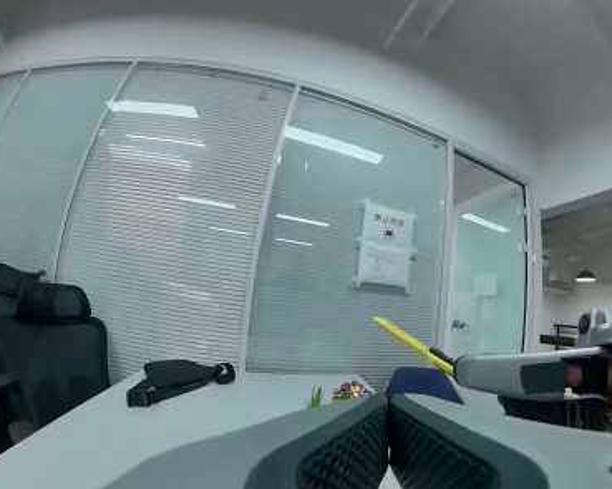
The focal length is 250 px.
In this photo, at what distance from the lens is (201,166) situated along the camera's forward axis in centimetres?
130.7

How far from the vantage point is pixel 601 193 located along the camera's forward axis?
3.342ft

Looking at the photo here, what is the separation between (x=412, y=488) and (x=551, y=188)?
8.303 ft

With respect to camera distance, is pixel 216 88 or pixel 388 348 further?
pixel 216 88

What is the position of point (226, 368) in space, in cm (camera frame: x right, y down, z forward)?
(-37.3, 53.2, 105.1)

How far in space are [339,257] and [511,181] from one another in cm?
168.4

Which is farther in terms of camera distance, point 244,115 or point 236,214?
point 244,115

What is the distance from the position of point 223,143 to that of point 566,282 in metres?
5.707

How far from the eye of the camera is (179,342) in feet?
3.718

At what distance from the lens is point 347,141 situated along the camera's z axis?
143.1 centimetres

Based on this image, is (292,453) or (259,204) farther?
(259,204)

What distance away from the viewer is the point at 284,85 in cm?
145.8

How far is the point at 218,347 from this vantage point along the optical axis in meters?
1.147

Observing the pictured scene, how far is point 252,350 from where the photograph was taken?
1.167 metres

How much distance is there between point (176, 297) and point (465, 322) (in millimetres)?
1658

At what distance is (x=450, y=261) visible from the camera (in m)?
1.340

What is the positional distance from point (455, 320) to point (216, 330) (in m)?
1.368

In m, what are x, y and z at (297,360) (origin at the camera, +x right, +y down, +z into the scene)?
(-0.061, 0.565, 1.173)

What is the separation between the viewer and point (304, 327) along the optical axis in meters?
1.211

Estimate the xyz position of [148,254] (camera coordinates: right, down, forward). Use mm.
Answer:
(-764, 32, 1194)

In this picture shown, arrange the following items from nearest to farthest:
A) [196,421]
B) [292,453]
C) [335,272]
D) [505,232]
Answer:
1. [292,453]
2. [196,421]
3. [335,272]
4. [505,232]

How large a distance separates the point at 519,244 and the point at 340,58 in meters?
1.955

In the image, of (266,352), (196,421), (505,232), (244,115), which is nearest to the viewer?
(196,421)
